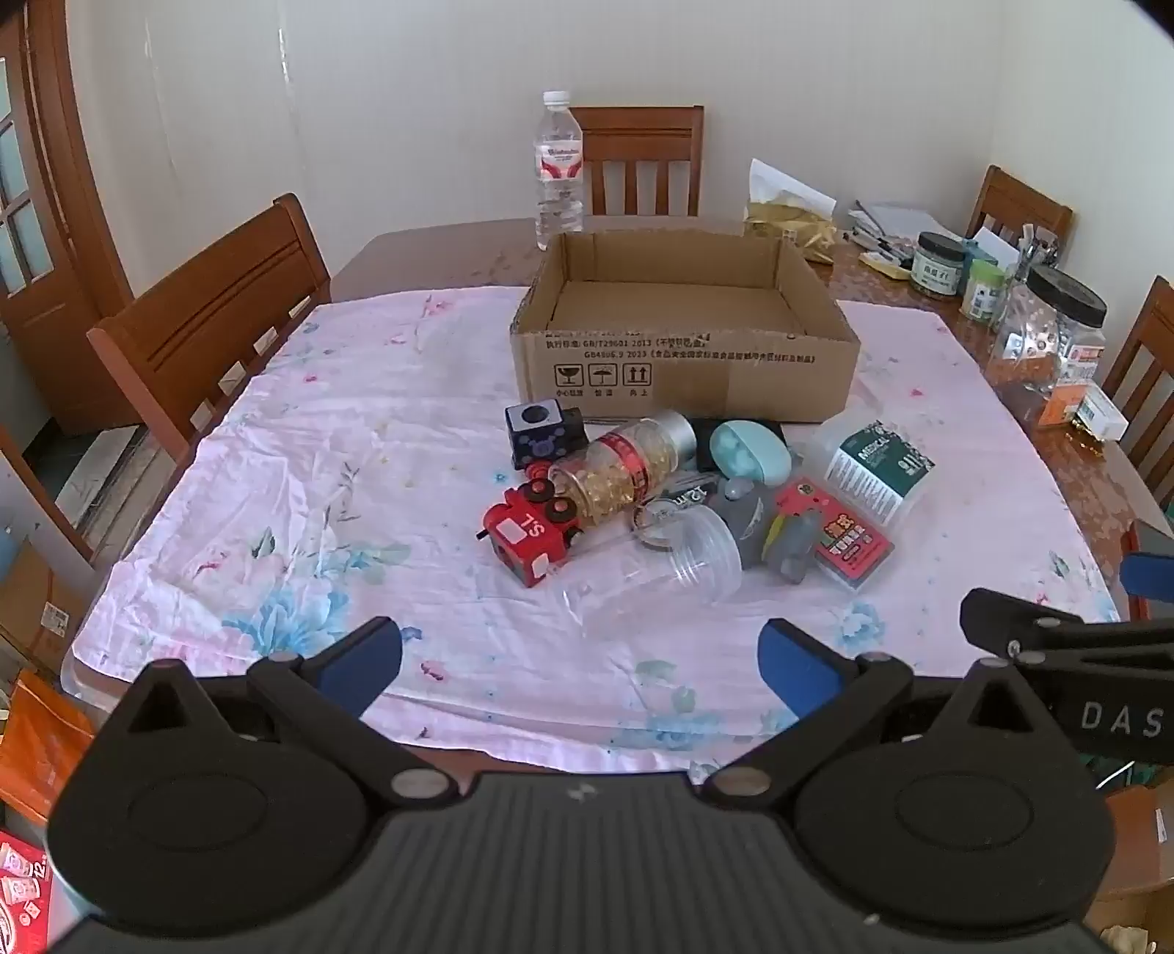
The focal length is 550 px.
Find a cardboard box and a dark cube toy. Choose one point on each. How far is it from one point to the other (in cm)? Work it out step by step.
Cardboard box: at (695, 349), depth ≈ 35.6 cm
Dark cube toy: at (544, 432), depth ≈ 33.7 cm
Offset in the image plane ≈ 11.7 cm
Depth offset = 35.6 - 33.7 = 1.9 cm
Total distance = √(offset in the image plane² + depth offset²) = √(11.7² + 1.9²) = 11.9 cm
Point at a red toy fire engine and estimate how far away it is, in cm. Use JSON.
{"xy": [532, 531], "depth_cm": 30.1}
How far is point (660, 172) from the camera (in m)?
1.22
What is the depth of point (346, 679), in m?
0.10
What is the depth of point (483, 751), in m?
0.24
